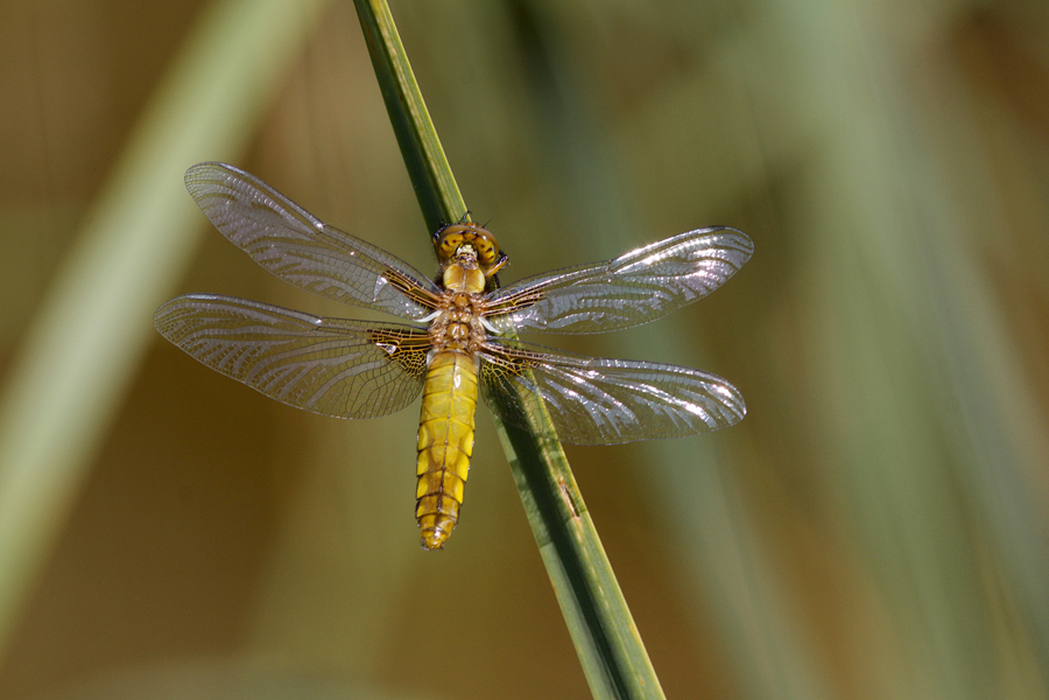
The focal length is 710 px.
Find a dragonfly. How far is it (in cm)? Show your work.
Pixel: (452, 335)
Edges: (168, 302), (741, 396)
Span in the image = √((741 − 168)² + (396 − 302)²) = 581 px
Actual span ≈ 7.1 cm
Distance from the camera = focal length × actual span / span in the image = 710 × 7.1 / 581 = 8.7 cm
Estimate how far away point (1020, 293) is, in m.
0.10
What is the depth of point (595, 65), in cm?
11.7
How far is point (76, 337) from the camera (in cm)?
8.1
